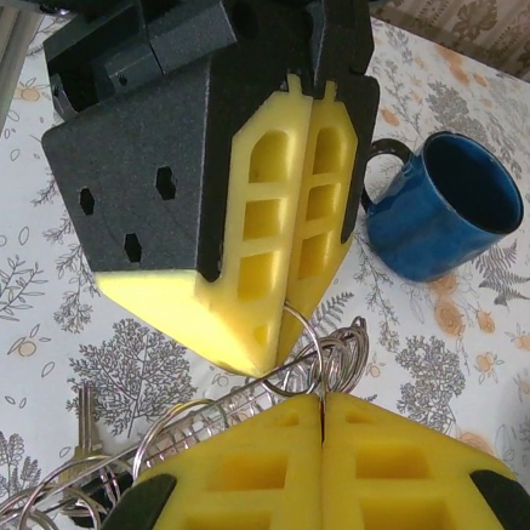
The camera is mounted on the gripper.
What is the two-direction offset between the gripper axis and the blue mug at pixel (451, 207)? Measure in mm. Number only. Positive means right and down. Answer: (88, 38)
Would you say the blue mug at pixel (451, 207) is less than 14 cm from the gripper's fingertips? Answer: no
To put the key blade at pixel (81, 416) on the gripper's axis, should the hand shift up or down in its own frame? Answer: down
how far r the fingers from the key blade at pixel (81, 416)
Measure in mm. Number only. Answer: 181
